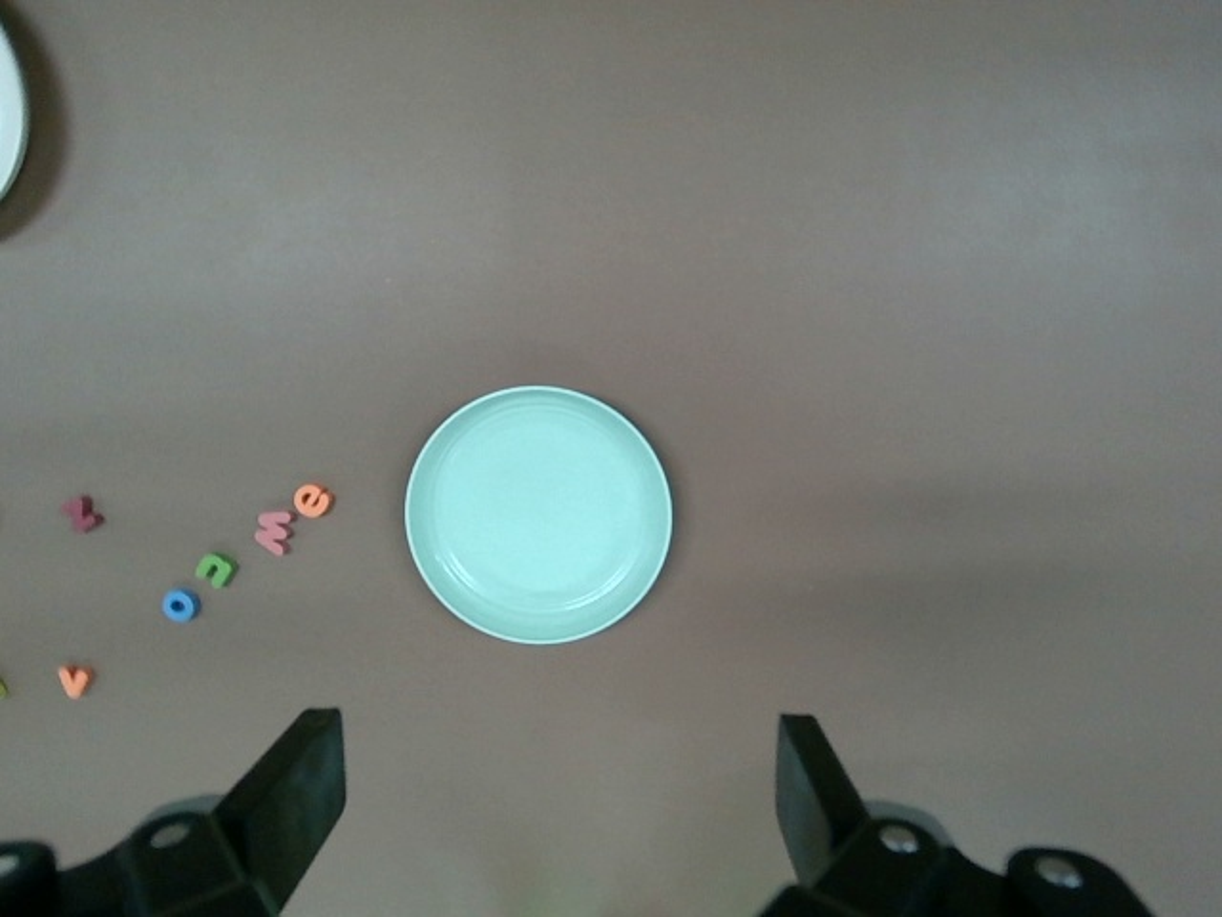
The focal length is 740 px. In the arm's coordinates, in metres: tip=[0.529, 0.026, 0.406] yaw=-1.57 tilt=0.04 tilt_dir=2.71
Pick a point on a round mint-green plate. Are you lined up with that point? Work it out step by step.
Round mint-green plate: pixel (537, 511)
Spot straight below the gripper: (605, 458)
Gap right in the picture: about -0.053 m
Gap up in the picture: about -0.041 m
Picture right, in the arm's axes = (cos(yaw), sin(yaw)) = (cos(-1.57), sin(-1.57)) = (0.001, -1.000)
Picture up, in the arm's axes = (-sin(yaw), cos(yaw)) = (1.000, 0.001)
Move = gap right * picture right + gap up * picture up = -0.053 * (0.001, -1.000) + (-0.041) * (1.000, 0.001) = (-0.041, 0.053) m
New position = tip + move = (0.529, 0.026) + (-0.041, 0.053) = (0.488, 0.079) m
Length of the move = sqrt((-0.041)^2 + 0.053^2) = 0.067 m
Lined up (within 0.02 m)? 0.067 >= 0.02, so no
